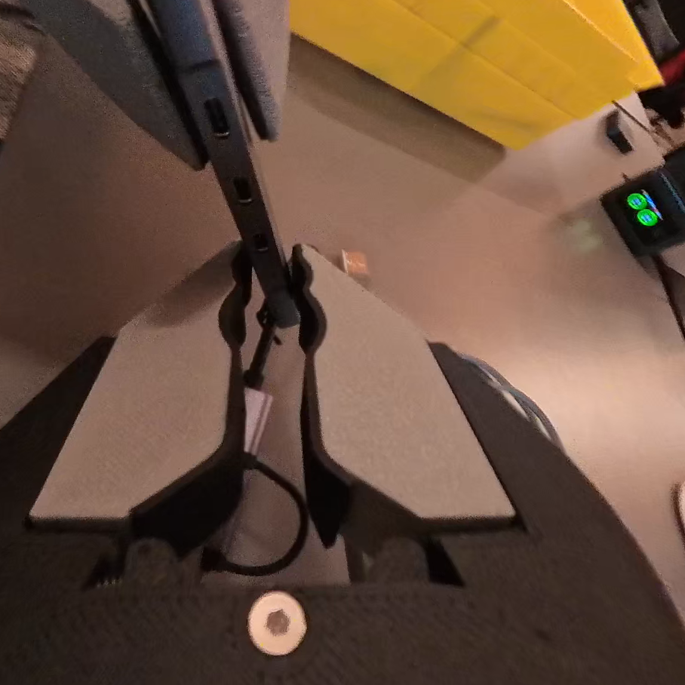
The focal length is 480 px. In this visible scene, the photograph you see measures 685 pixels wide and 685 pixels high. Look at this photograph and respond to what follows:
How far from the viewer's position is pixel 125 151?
0.589 ft

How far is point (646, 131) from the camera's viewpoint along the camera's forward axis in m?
0.733

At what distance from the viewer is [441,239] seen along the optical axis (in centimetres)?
31.0

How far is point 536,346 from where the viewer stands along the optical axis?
340 mm

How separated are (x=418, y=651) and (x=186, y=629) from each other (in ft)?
0.077

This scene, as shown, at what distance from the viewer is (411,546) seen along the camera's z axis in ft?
0.213

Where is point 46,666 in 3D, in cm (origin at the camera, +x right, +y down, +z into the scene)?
(-2.9, 3.1, 4.6)

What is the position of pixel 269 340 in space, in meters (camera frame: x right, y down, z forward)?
(-0.027, -0.002, 0.168)

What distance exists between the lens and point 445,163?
344mm

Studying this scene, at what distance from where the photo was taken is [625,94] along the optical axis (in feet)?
1.173

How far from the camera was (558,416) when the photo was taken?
329 mm

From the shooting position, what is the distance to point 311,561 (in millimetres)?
186

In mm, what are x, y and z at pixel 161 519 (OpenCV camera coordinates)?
(-25, 23, 65)

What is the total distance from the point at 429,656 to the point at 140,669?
2.8 cm
